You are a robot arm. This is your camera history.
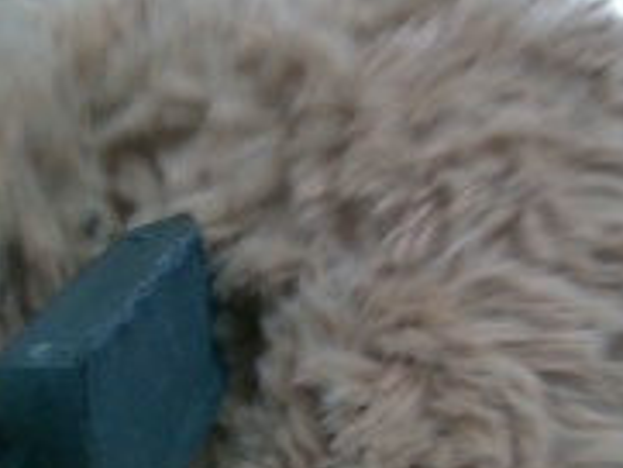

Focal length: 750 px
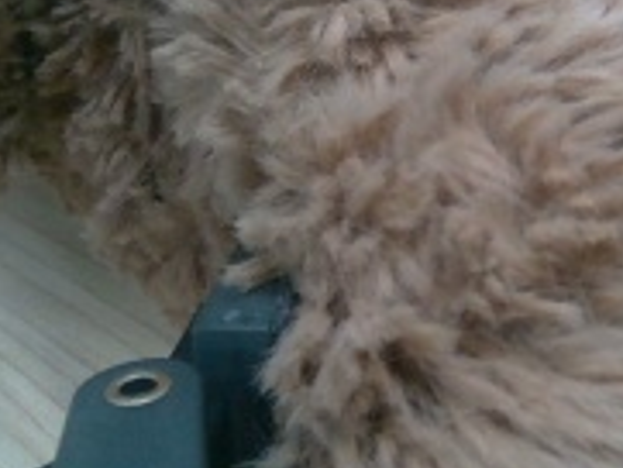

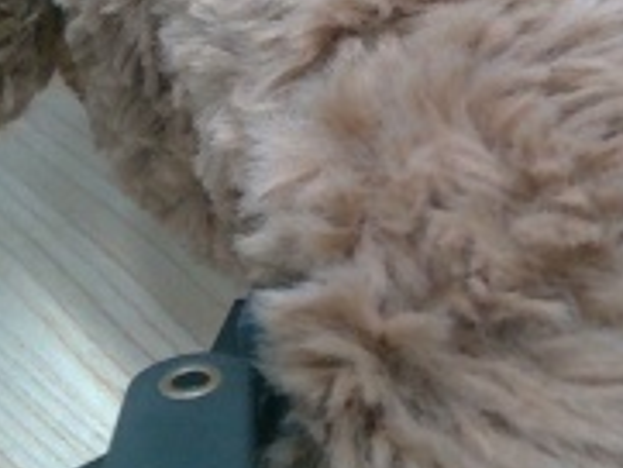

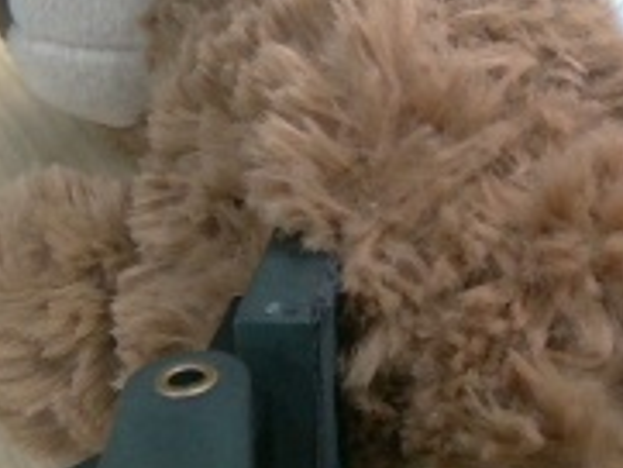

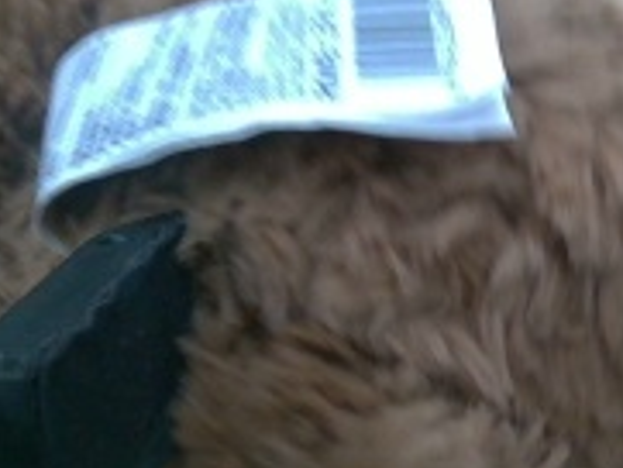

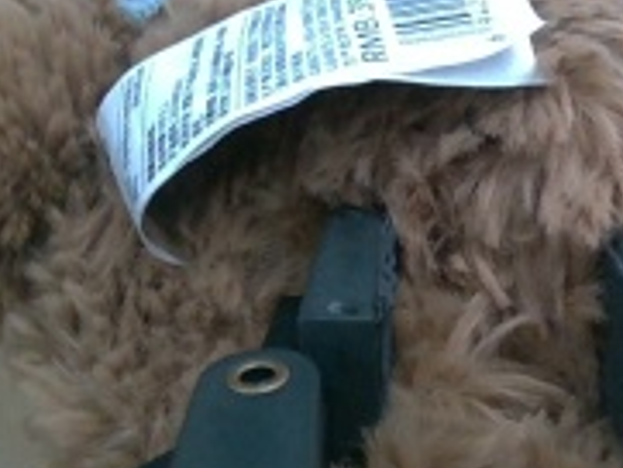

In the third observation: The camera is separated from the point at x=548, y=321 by 6.4 centimeters.
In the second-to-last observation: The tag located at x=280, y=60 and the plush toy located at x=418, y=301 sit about 4.0 centimeters from each other.
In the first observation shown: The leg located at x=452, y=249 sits 8.4 centimeters from the camera.
